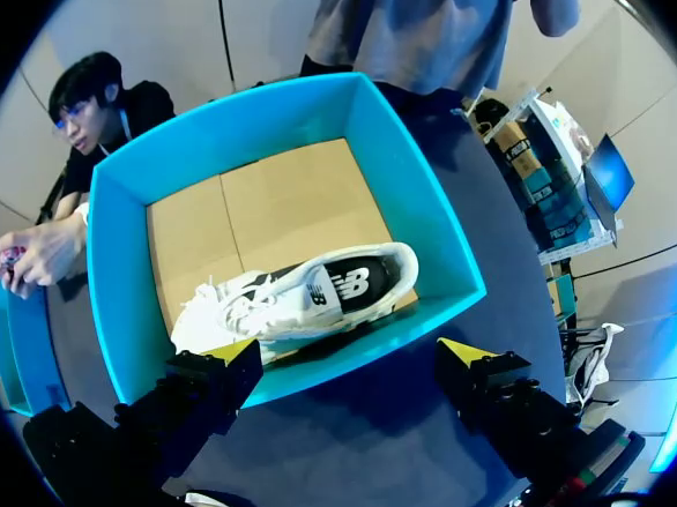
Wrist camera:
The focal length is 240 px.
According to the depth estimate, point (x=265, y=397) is 16 cm from the camera.
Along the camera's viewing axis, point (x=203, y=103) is 113 cm out.
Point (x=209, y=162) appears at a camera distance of 30 cm.
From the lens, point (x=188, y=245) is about 30 cm away.
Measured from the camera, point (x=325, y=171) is 36 cm away.
